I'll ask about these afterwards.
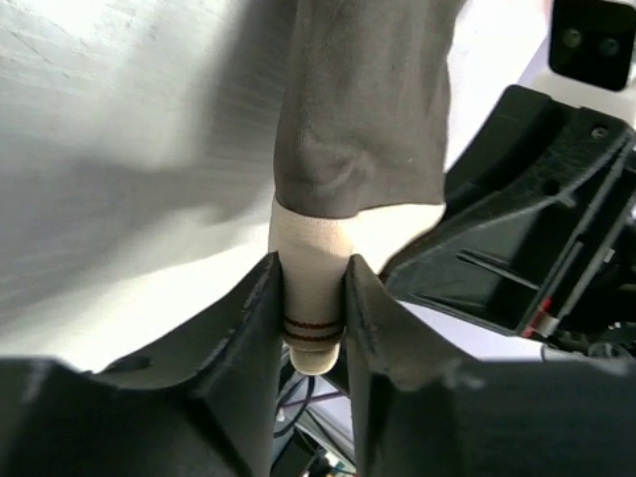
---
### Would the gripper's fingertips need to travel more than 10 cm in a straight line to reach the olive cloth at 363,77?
No

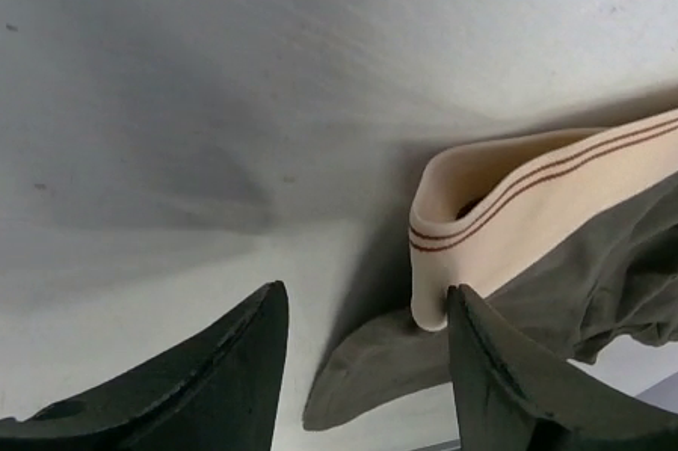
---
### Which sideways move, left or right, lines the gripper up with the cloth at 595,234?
Right

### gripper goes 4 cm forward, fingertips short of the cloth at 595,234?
Yes

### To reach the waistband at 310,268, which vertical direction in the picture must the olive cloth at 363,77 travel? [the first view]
Down

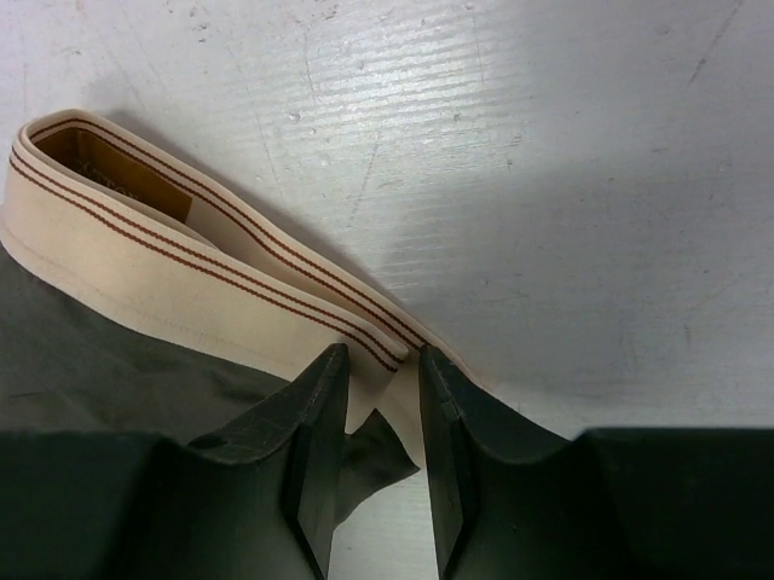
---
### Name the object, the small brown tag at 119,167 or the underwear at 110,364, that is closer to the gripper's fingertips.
The small brown tag

